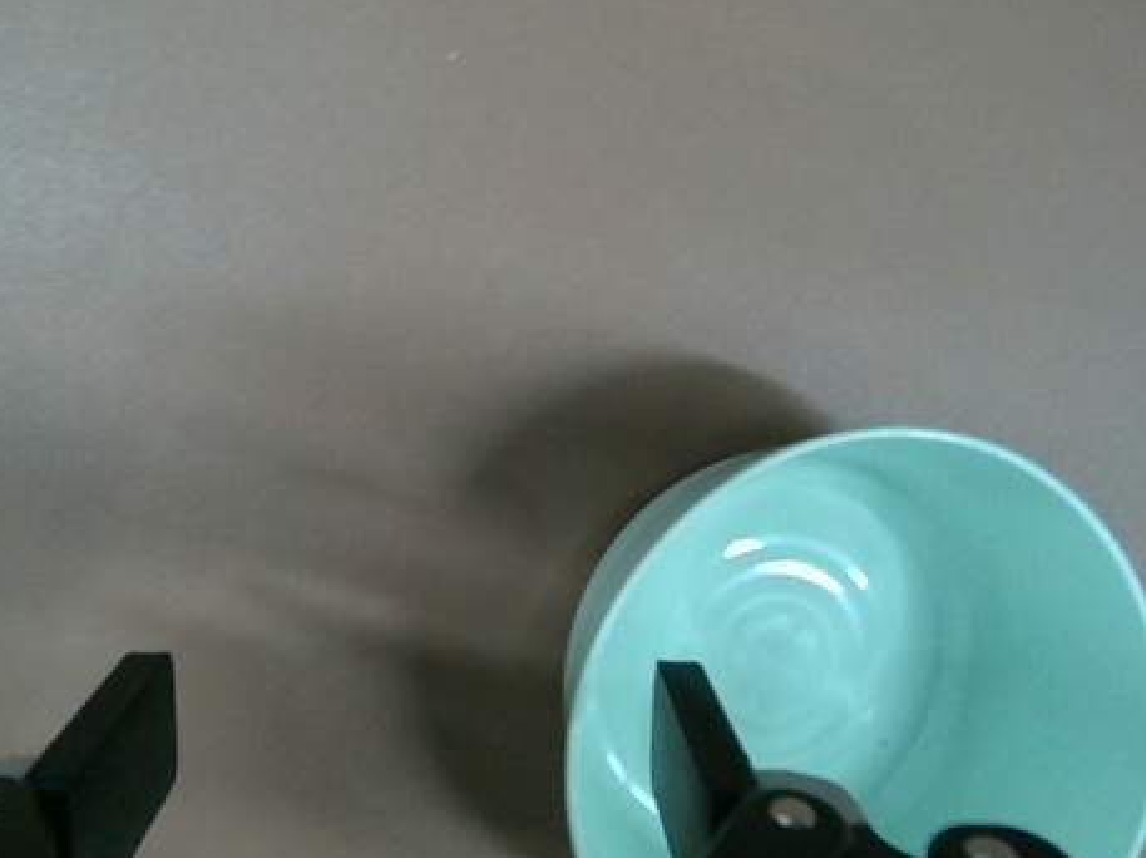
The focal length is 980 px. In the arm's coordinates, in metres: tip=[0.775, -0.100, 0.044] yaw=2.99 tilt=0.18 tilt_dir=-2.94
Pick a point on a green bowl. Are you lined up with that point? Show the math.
Green bowl: at (921, 630)
Spot straight below the gripper: (392, 646)
Offset right in the image ≈ 0.123 m
Offset up in the image ≈ -0.003 m
Image right, in the arm's axes = (cos(yaw), sin(yaw)) = (cos(2.99), sin(2.99)) = (-0.989, 0.151)
Image up, in the arm's axes = (-sin(yaw), cos(yaw)) = (-0.151, -0.989)
Move = offset right * image right + offset up * image up = 0.123 * (-0.989, 0.151) + (-0.003) * (-0.151, -0.989) = (-0.121, 0.022) m
New position = tip + move = (0.775, -0.100) + (-0.121, 0.022) = (0.654, -0.078) m
Distance to move = sqrt((-0.121)^2 + 0.022^2) = 0.123 m
Lined up (within 0.02 m)? 0.123 >= 0.02, so no
